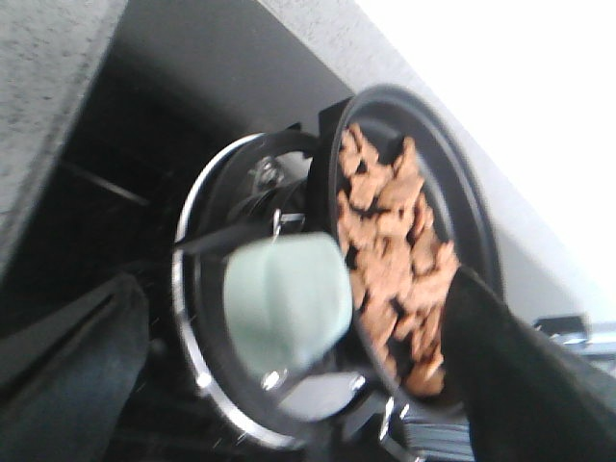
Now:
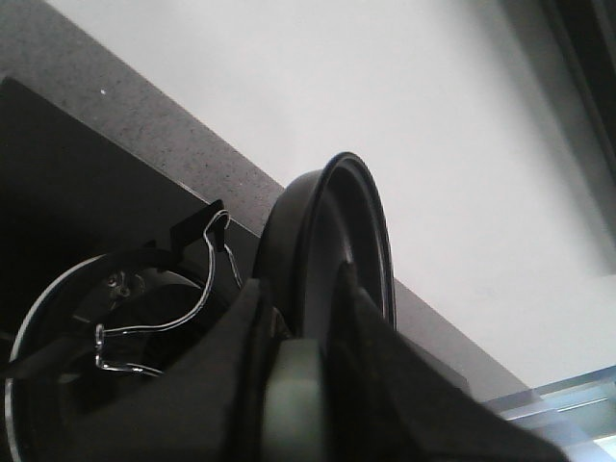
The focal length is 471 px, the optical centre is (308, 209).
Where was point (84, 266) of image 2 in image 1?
[240, 146]
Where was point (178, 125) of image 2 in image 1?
out of view
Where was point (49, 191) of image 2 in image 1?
[206, 61]
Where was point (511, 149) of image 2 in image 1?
out of view
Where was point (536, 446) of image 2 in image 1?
on the gripper
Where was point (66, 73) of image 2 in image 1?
out of view
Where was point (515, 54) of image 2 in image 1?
out of view
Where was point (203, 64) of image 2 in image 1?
out of view
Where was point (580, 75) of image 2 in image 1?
out of view
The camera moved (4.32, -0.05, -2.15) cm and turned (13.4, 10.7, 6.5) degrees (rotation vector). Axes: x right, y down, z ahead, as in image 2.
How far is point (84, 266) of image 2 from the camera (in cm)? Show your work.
Match in image 1: (240, 146)
Lens distortion: small
With the camera's turn undone = (240, 146) rotated by (-13.4, -10.7, -6.5) degrees = (146, 270)
Disparity in x = 146 - 84 = 62 px
Pixels from centre = 146 - 308 = -162 px
Depth = (focal length · move right - pixels from centre · move ahead) / disparity = (471 · 4.32 - (-162) · (-2.15)) / 62 = (2034.72 - 348.3) / 62 = 1686.42 / 62 = 27.2 cm
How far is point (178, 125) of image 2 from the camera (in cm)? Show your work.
Match in image 1: out of view, so can't triangulate
Depth by eye ≈ 43.9 cm
